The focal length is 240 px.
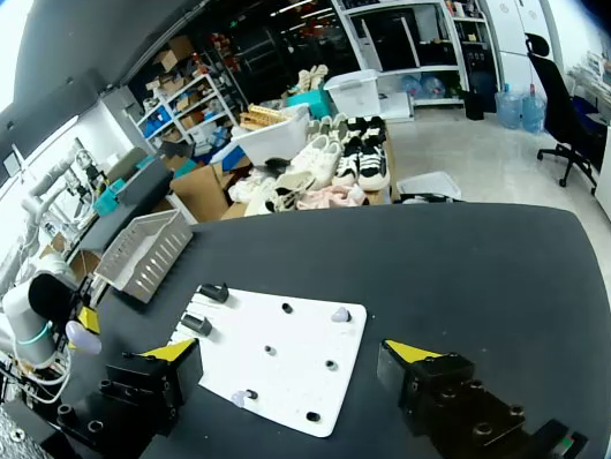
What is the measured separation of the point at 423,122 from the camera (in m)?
2.275

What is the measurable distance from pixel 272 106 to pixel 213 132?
2141 mm

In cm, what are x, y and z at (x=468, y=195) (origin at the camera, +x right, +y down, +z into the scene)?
(106.7, -24.8, 132.8)

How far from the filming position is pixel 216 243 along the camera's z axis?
50.4 cm

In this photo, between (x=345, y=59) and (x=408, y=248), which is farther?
(x=345, y=59)

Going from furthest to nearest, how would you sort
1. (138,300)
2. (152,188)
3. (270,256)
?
(152,188)
(138,300)
(270,256)

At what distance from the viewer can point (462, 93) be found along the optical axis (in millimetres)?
2032

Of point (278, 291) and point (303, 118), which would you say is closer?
point (278, 291)

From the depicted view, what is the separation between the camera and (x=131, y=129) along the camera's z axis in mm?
3841

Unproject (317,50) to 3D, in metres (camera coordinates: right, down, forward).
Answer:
(0.210, -2.543, 2.750)

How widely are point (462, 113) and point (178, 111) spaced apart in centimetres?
418.0

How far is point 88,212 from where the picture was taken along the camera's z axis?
265.5 cm

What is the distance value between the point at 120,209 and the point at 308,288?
178.3 centimetres

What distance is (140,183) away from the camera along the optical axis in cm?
124.5

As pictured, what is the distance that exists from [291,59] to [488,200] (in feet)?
10.374

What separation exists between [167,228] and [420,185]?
5.047 ft

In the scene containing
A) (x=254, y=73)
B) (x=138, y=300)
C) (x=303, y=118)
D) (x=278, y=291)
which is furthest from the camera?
(x=254, y=73)

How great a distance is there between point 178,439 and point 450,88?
334.3cm

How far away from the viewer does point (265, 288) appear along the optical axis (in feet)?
1.174

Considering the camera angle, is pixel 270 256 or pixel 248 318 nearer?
pixel 248 318

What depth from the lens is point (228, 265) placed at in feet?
1.422

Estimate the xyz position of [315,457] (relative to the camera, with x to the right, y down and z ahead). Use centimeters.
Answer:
(1.4, 22.5, 16.3)

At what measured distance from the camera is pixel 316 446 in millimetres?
172
